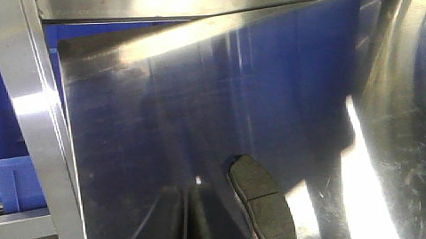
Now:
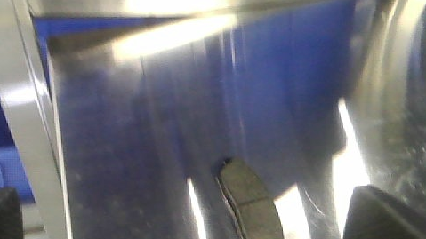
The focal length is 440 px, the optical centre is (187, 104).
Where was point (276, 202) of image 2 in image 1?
[286, 196]
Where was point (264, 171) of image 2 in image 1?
[274, 167]
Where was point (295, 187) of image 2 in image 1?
[305, 182]
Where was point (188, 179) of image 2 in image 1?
[198, 176]
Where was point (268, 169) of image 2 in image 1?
[277, 165]
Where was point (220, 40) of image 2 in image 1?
[226, 40]
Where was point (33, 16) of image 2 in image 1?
[43, 21]
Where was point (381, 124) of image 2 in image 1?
[389, 120]
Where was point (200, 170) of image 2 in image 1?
[210, 167]
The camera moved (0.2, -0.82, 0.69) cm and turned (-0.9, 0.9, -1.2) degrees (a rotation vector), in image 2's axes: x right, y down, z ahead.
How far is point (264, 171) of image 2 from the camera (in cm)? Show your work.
Same point in image 1: (274, 167)
Lens distortion: small
Corrected for the turn = (274, 167) rotated by (0.9, -0.9, 1.2) degrees = (265, 162)
Disparity in y = 162 - 171 = -9 px, too small to triangulate
Estimated depth: about 42.3 cm
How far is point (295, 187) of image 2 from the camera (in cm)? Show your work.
Same point in image 1: (305, 182)
Lens distortion: small
Corrected for the turn = (305, 182) rotated by (0.9, -0.9, 1.2) degrees = (296, 177)
Disparity in y = 177 - 187 = -10 px
Pixels from centre = 177 - 104 = 73 px
Depth = (focal length * move down - pixels from centre * move ahead) / disparity = (440 * (-0.82) - 73 * 0.69) / (-10) = (-360.8 - 50.37) / (-10) = -411.17 / (-10) = 41.1 cm
